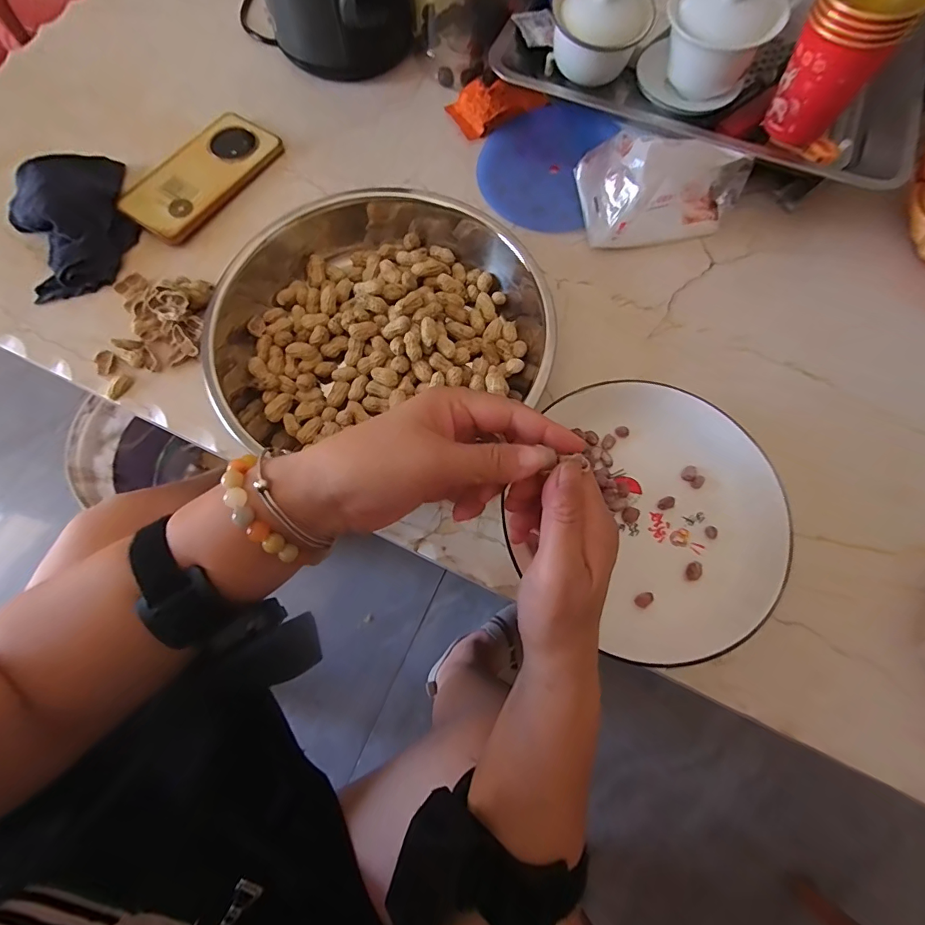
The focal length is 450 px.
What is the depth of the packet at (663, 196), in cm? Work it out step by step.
Edge pixels: (575, 173), (750, 173)
Real size parallel to the image plane: about 16.1 cm
Size in pixels = 750 - 575 = 175 px
Distance = focal length * real size / size in pixels = 450 * 16.1 / 175 = 41.4 cm
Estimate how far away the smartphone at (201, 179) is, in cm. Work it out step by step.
Edge pixels: (143, 229), (261, 127)
Real size parallel to the image plane: about 16.0 cm
Size in pixels = sqrt((261 - 143)^2 + (229 - 127)^2) = 156 px
Distance = focal length * real size / size in pixels = 450 * 16.0 / 156 = 46.2 cm
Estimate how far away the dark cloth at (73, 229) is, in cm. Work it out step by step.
Edge pixels: (68, 153), (68, 299)
Real size parallel to the image plane: about 13.9 cm
Size in pixels = 299 - 153 = 146 px
Distance = focal length * real size / size in pixels = 450 * 13.9 / 146 = 42.8 cm
